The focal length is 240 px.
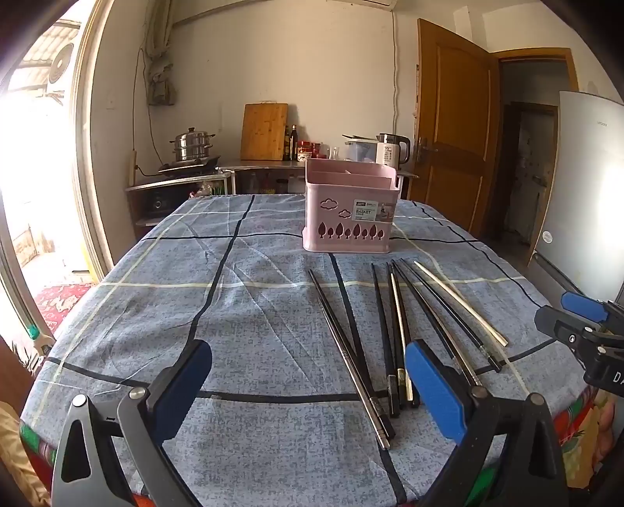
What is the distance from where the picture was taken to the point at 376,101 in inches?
55.79

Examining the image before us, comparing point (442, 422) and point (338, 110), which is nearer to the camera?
point (442, 422)

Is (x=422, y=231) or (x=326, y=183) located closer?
(x=326, y=183)

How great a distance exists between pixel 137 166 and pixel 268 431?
5.606 ft

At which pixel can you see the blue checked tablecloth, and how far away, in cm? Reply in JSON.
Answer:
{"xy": [156, 312], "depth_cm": 23.9}

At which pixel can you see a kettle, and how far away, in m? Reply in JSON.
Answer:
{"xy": [392, 150], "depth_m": 1.220}

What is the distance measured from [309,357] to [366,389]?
5.9 cm

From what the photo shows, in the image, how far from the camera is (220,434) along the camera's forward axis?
134 millimetres

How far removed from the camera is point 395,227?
19.48 inches

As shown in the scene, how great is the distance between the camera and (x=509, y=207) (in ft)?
7.909

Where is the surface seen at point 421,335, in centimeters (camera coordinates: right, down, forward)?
(12.0, 6.6, 23.2)

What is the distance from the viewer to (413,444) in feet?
0.428

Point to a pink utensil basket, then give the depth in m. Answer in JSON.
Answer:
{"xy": [351, 211], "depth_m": 0.357}

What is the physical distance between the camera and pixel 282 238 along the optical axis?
413mm

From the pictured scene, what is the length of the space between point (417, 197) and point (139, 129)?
1982 mm

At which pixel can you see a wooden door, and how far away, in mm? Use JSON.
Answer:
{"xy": [452, 129], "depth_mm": 1211}

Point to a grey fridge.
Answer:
(589, 187)

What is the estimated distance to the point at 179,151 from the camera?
1.222m

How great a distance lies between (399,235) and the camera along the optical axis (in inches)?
18.07

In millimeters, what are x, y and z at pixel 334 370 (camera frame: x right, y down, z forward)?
(22, 84, 195)

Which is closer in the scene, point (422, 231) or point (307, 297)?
point (307, 297)

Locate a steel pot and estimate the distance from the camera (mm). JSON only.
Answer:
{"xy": [193, 146], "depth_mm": 1223}

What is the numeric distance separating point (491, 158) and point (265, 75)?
5.988 ft
